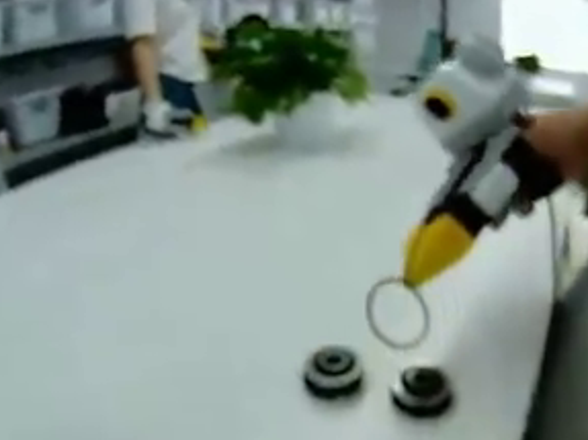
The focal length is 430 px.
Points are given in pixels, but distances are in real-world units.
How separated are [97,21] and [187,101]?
1.011 m

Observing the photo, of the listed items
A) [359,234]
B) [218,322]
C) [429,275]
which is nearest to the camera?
[429,275]

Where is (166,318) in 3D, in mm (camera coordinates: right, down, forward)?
(-121, 89, 393)

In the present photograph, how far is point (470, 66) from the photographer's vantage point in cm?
28.5

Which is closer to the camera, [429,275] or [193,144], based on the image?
[429,275]

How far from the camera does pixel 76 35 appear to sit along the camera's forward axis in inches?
75.04

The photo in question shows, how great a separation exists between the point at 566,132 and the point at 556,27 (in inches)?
196.72

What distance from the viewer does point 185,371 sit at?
0.323 metres

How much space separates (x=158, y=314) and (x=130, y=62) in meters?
2.787

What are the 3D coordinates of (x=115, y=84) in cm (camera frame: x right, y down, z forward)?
(-121.5, -92.7, 269.3)

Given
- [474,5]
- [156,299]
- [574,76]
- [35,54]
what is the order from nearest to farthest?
[156,299] < [35,54] < [574,76] < [474,5]

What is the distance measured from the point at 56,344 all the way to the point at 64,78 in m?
2.576

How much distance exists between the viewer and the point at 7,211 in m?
0.805

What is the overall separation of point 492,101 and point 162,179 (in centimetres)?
70.5

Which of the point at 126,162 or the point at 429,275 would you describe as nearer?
the point at 429,275

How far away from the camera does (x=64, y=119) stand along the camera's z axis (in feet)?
7.143

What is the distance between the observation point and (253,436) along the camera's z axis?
25.6 cm

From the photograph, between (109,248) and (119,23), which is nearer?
(109,248)

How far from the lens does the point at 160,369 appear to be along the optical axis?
326mm

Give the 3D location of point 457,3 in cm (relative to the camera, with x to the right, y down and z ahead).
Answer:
(186.2, -268.7, 455.7)

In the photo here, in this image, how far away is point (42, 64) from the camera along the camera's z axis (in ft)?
7.312

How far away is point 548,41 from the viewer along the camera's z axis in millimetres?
4040

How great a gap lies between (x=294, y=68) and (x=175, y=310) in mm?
645
